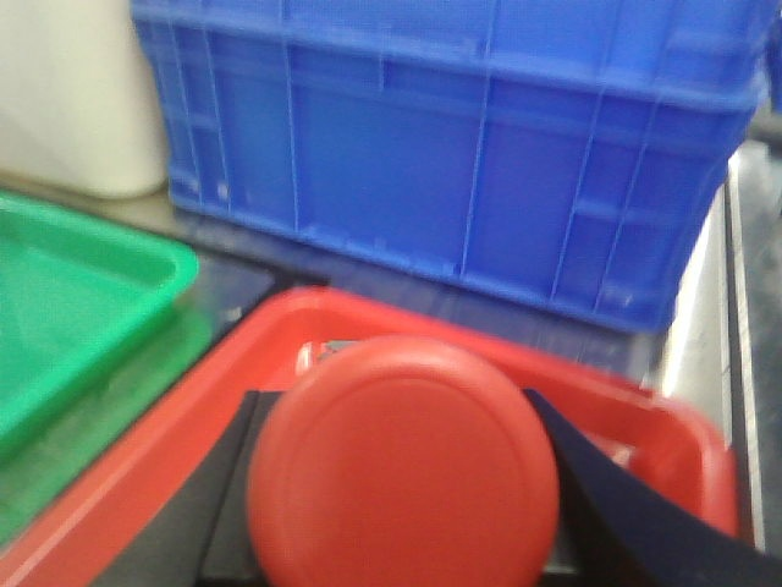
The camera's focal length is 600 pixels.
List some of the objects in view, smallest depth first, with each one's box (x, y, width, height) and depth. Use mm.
- red plastic bin: [0, 287, 737, 300]; 303 mm
- blue plastic crate: [133, 0, 643, 330]; 360 mm
- green plastic bin: [0, 191, 198, 272]; 420 mm
- white container: [0, 0, 167, 198]; 478 mm

